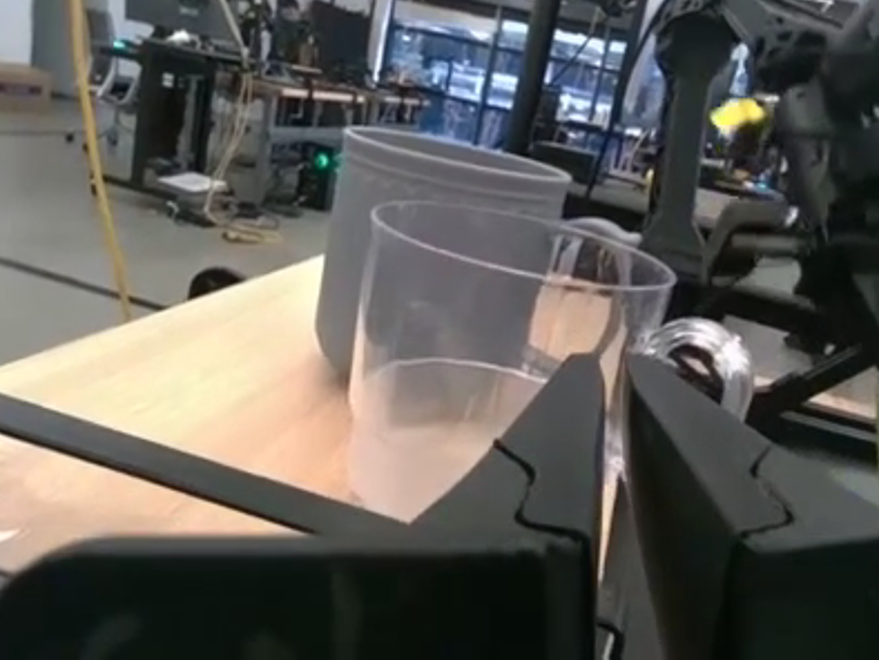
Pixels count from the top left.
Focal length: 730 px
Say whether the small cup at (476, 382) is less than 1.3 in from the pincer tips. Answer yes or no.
No.
